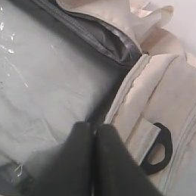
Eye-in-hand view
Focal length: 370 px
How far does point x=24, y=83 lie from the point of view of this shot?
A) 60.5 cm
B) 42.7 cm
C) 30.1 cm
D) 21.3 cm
B)
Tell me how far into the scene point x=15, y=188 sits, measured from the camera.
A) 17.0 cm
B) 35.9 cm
B)
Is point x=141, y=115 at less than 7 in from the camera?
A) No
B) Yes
A)
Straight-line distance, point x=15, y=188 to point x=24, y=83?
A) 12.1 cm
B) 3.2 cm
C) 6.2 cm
A)
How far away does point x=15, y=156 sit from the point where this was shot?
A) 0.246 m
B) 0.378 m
B)
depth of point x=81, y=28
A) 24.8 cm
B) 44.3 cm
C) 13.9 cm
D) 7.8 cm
B)
